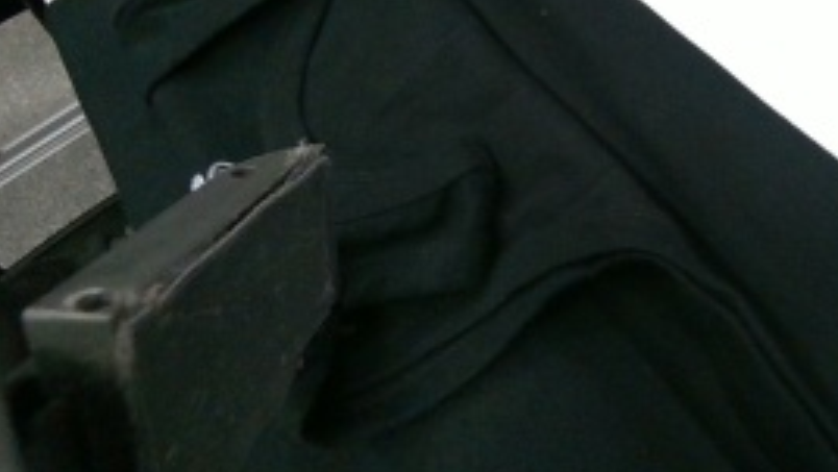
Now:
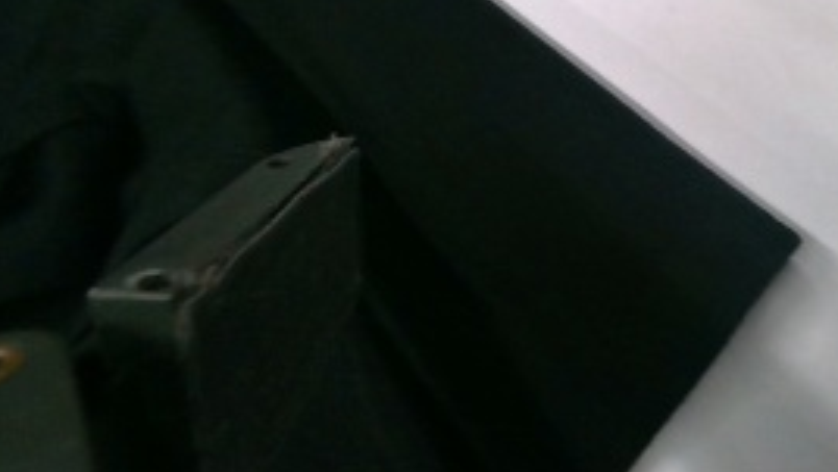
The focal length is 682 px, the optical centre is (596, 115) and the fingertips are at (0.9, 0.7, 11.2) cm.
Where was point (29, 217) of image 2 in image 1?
[449, 235]
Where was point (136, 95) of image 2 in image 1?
[494, 148]
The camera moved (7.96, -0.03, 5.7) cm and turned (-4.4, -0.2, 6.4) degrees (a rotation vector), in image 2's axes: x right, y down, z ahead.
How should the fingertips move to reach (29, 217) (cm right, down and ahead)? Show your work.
Same point in image 1: (449, 235)
Lens distortion: small
Without the rotation = (449, 235) rotated by (4.4, 0.2, -6.4) degrees = (464, 197)
Shift in x = 464 − 29 = 435 px
Pixels from centre = 464 − 596 = -132 px
Depth = (focal length × move right − pixels from centre × move ahead) ÷ shift = (682 × 7.96 − (-132) × 5.7) ÷ 435 = (5428.72 − (-752.4)) ÷ 435 = 6181.12 ÷ 435 = 14.2 cm
Right of the camera = (x − centre x) × depth ÷ focal length = (29 − 596) × 14.2 ÷ 682 = -11.8 cm
Down from the camera = (y − centre y) × depth ÷ focal length = (217 − 115) × 14.2 ÷ 682 = 2.1 cm
From the fingertips = (right, down, depth) − fingertips = (-11.8, 2.1, 14.2) − (0.9, 0.7, 11.2) = (-12.7, 1.4, 3.0) cm
Would the fingertips close on that exact spot? no
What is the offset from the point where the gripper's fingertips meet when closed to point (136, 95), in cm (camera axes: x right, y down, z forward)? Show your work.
Same point in image 1: (494, 148)
Lens distortion: small
Without the rotation = (494, 148) rotated by (4.4, 0.2, -6.4) degrees = (498, 107)
Shift in x = 498 − 136 = 362 px
Pixels from centre = 498 − 596 = -98 px
Depth = (focal length × move right − pixels from centre × move ahead) ÷ shift = (682 × 7.96 − (-98) × 5.7) ÷ 362 = (5428.72 − (-558.6)) ÷ 362 = 5987.32 ÷ 362 = 16.5 cm
Right of the camera = (x − centre x) × depth ÷ focal length = (136 − 596) × 16.5 ÷ 682 = -11.1 cm
Down from the camera = (y − centre y) × depth ÷ focal length = (95 − 115) × 16.5 ÷ 682 = -0.5 cm
From the fingertips = (right, down, depth) − fingertips = (-11.1, -0.5, 16.5) − (0.9, 0.7, 11.2) = (-12.0, -1.2, 5.3) cm
Would the fingertips close on that exact spot? no
